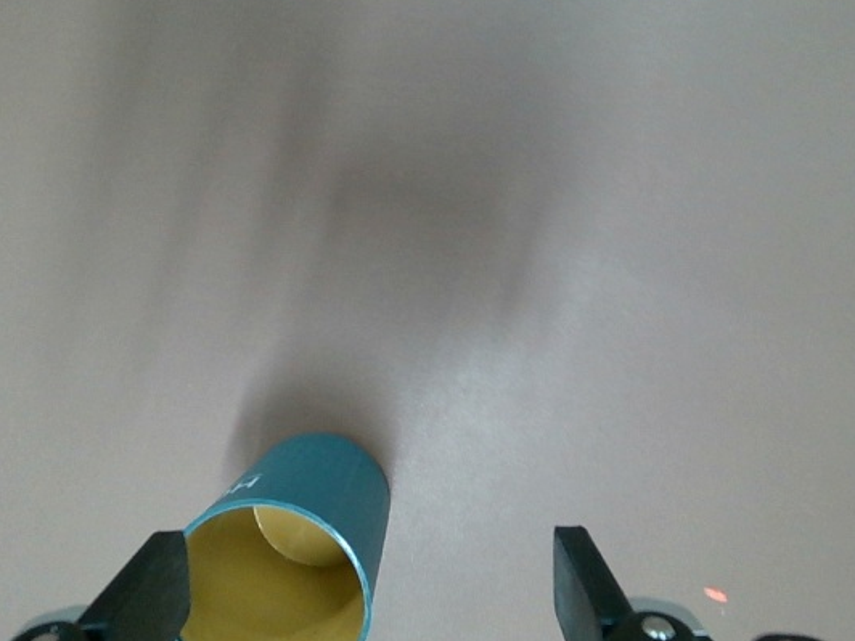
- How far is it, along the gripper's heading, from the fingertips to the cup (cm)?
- about 14 cm
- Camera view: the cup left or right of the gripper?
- left
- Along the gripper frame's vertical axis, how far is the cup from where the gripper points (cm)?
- down 8 cm
